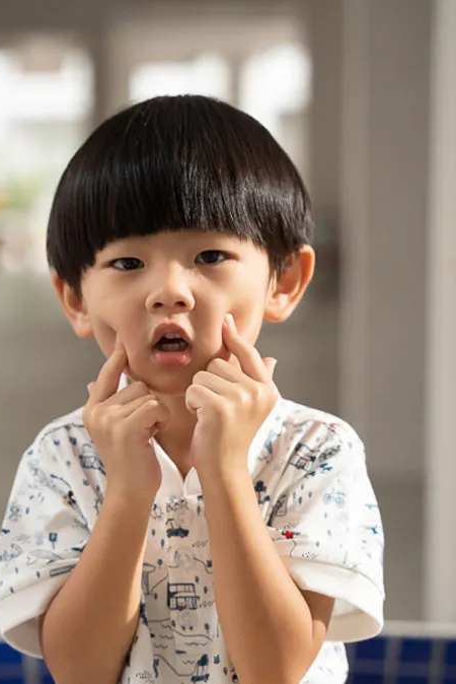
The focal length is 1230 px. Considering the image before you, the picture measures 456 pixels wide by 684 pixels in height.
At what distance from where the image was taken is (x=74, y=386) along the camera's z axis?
769cm

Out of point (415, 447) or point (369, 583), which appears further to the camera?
point (415, 447)

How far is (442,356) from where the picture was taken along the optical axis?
3.14 m

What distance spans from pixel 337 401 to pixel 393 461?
64.5 inches

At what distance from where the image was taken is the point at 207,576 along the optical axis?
107cm

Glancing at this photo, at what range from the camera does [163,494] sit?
3.54 ft

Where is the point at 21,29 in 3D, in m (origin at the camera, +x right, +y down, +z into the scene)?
(-2.11, -3.18, 12.62)

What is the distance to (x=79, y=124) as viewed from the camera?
1428 cm

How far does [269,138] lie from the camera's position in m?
1.08

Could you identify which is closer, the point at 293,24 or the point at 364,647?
the point at 364,647

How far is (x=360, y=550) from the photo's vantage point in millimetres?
1039

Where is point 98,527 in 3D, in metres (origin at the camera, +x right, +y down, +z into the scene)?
(-0.10, 0.15, 0.96)

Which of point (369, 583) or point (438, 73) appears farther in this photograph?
point (438, 73)

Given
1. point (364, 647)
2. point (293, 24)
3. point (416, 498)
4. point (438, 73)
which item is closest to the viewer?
point (364, 647)

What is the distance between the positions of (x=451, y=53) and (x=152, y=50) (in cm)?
1190

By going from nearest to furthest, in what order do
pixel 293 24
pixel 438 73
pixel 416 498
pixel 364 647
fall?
pixel 364 647
pixel 438 73
pixel 416 498
pixel 293 24

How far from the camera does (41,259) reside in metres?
16.7

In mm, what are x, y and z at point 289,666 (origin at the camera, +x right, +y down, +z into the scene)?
(48, 254, 960)

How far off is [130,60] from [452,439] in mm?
11573

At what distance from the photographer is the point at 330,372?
8.32 m

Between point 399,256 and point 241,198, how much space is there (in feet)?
14.2

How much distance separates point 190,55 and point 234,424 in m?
14.4

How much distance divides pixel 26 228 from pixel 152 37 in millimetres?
3269
